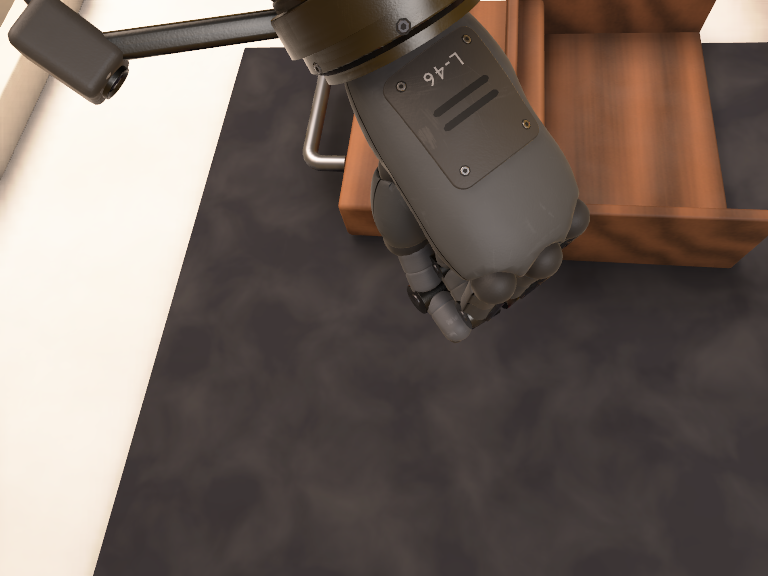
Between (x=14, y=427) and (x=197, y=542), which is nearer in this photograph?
(x=197, y=542)

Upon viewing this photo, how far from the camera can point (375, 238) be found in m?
0.40

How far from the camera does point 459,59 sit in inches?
5.99

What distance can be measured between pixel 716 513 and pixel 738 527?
0.041ft

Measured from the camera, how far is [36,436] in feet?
1.26

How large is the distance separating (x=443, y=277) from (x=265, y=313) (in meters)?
0.21

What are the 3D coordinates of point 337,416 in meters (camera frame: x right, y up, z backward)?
(-0.031, -0.086, -0.349)

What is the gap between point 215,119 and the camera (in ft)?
1.58

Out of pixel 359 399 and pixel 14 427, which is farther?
pixel 14 427

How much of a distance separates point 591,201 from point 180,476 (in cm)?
34.4

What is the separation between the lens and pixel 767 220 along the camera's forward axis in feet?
0.98

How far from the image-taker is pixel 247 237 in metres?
0.41

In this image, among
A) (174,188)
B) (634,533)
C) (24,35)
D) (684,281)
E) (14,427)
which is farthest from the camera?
(174,188)

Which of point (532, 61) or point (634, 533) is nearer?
point (634, 533)

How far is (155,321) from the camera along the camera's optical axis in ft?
1.34

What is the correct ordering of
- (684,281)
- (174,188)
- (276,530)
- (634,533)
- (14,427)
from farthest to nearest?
1. (174,188)
2. (14,427)
3. (684,281)
4. (276,530)
5. (634,533)

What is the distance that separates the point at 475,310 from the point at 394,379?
17.3cm

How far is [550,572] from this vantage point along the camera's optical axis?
300mm

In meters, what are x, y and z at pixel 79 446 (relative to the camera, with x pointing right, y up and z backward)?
(-0.220, -0.114, -0.376)

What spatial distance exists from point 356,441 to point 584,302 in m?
0.18

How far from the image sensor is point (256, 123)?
1.499 feet

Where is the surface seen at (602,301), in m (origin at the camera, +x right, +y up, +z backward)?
(0.150, -0.009, -0.358)

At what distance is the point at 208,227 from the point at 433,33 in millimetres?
322
